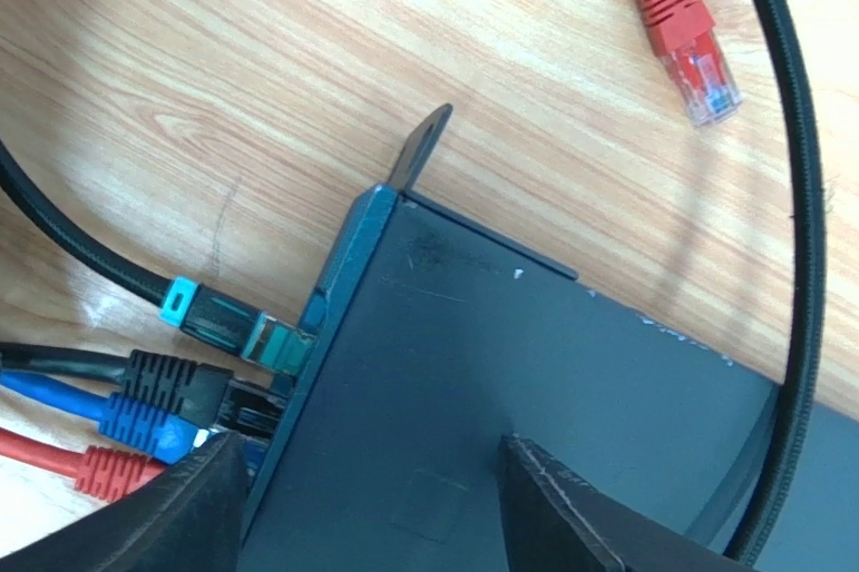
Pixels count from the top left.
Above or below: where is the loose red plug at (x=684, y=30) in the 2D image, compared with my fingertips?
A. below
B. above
B
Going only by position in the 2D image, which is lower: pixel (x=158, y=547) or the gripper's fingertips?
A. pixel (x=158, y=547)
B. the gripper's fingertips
A
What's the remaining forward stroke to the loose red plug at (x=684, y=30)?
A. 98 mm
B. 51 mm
A
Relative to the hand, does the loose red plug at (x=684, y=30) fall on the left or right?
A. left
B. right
B
